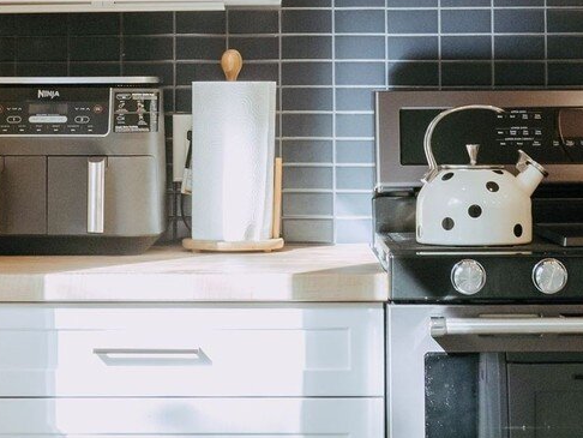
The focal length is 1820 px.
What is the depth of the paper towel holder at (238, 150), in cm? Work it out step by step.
Opposite edges: (233, 50), (233, 251)
Real span ≈ 37.3 cm
Apparent span = 251 − 50 = 201 px
Depth = focal length × real span / apparent span = 1820 × 37.3 / 201 = 337.7 cm
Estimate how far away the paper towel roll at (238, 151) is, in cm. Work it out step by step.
Opposite edges: (233, 79), (230, 244)
Real span ≈ 30.4 cm
Apparent span = √((233 − 230)² + (244 − 79)²) = 165 px
Depth = focal length × real span / apparent span = 1820 × 30.4 / 165 = 335.3 cm
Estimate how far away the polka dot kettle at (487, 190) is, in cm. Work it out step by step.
Opposite edges: (479, 104), (479, 245)
Real span ≈ 24.4 cm
Apparent span = 245 − 104 = 141 px
Depth = focal length × real span / apparent span = 1820 × 24.4 / 141 = 315.0 cm
